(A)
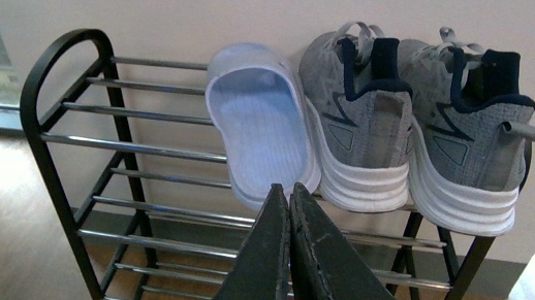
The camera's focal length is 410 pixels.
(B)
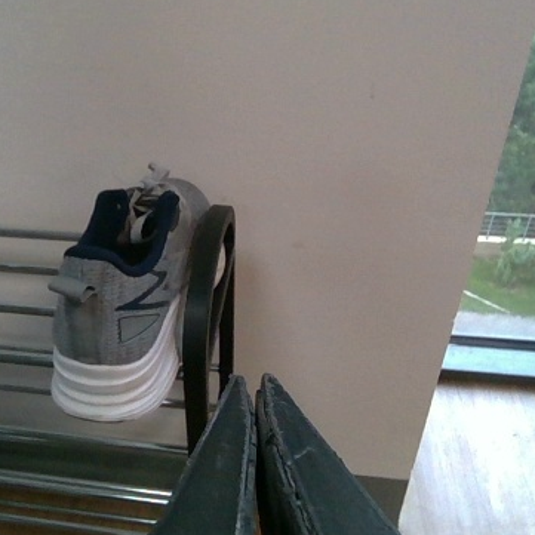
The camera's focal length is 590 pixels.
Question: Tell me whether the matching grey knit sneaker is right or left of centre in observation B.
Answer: left

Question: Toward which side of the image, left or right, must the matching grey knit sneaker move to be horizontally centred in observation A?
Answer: left

